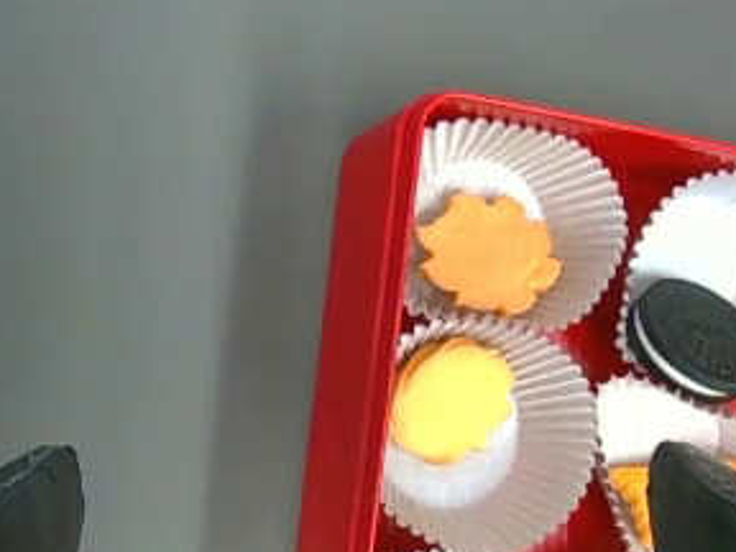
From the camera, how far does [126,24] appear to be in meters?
0.298

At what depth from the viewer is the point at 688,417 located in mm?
330

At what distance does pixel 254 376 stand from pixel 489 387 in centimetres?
7.2

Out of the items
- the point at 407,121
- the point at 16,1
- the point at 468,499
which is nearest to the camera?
the point at 407,121

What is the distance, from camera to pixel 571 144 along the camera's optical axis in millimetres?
306

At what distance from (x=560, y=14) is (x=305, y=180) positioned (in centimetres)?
10.6

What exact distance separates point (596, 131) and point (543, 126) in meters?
0.016

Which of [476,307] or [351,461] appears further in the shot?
[476,307]

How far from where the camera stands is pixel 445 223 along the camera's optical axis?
31.0 cm

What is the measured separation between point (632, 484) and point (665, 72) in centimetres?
14.3

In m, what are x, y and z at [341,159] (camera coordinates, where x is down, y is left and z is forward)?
(-0.036, 0.008, 0.316)

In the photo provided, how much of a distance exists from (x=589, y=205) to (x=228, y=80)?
0.117 meters

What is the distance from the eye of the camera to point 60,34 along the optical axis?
0.292 m

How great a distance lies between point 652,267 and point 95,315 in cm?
18.0

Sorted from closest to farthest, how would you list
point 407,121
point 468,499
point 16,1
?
point 407,121
point 16,1
point 468,499

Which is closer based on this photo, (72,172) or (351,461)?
(351,461)

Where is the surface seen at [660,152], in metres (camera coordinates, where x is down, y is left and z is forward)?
(-0.036, -0.087, 0.300)

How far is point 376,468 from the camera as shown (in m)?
0.255

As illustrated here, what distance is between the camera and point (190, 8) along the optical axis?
0.304 meters

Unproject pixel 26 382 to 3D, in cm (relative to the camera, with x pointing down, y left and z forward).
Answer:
(3.1, 9.8, 28.5)

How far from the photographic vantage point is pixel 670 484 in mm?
135

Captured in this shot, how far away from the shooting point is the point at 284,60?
0.312 m

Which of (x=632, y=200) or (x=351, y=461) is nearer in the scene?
(x=351, y=461)
